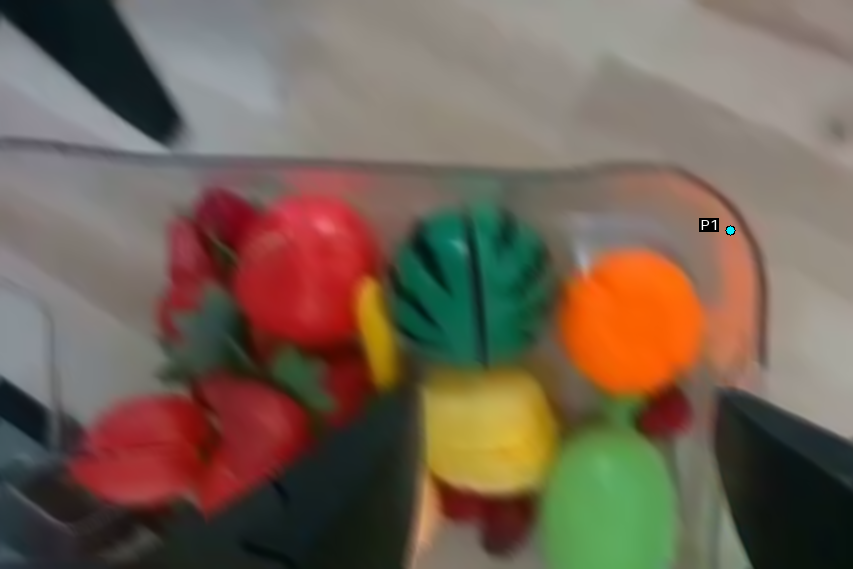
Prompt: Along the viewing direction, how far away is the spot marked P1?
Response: 26.0 centimeters

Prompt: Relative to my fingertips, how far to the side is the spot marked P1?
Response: 7.0 centimeters to the right

